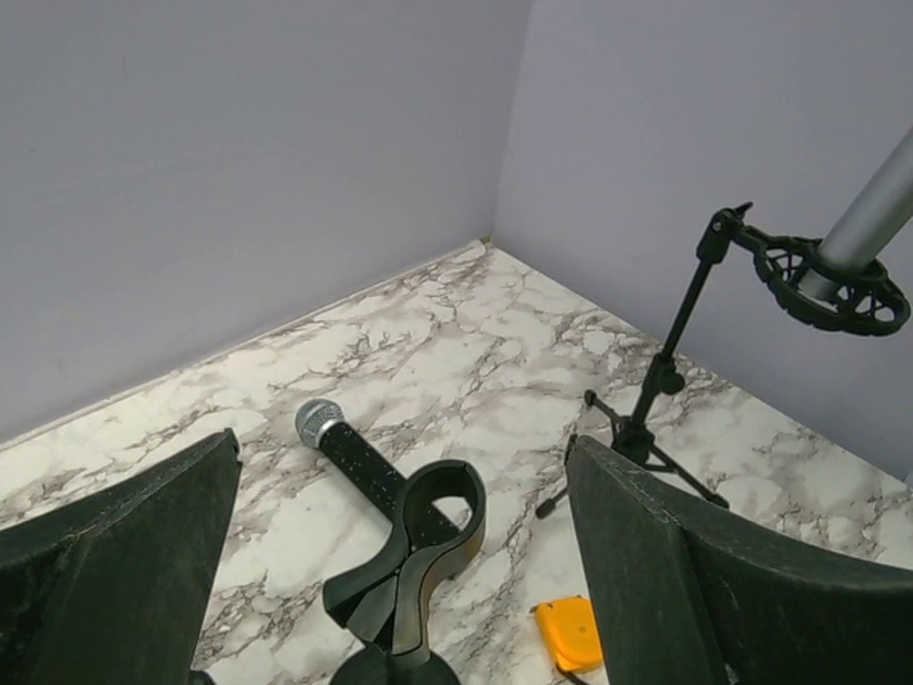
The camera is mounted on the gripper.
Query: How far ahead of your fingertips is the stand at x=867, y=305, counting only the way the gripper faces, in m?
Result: 0.203
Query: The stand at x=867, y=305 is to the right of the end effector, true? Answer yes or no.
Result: Yes.
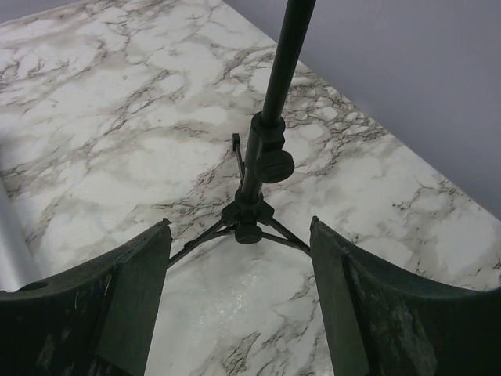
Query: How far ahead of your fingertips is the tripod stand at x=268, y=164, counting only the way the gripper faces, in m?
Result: 0.035
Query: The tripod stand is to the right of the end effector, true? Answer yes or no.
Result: Yes.
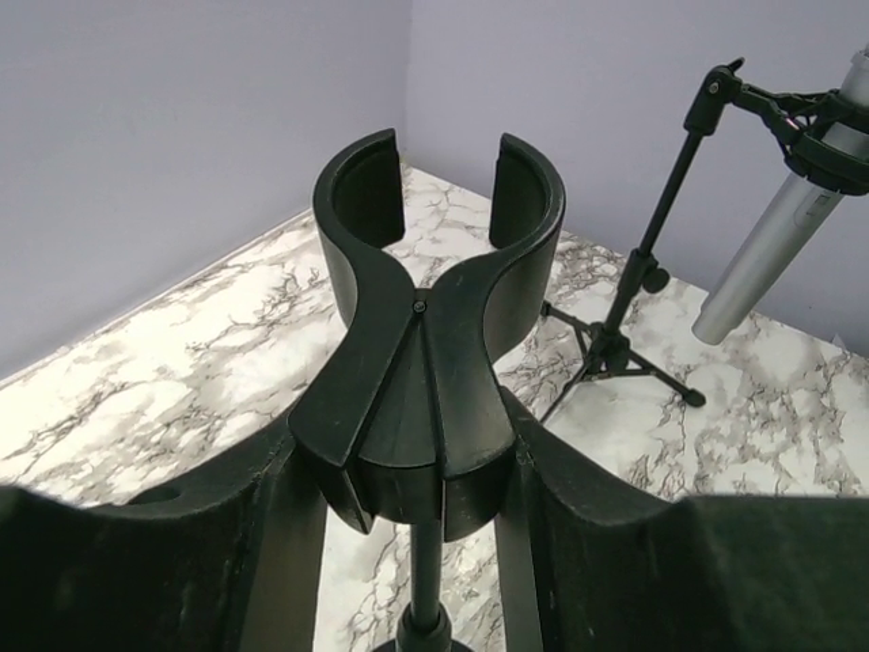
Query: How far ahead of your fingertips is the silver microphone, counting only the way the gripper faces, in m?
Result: 0.192
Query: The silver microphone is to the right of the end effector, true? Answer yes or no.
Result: Yes.
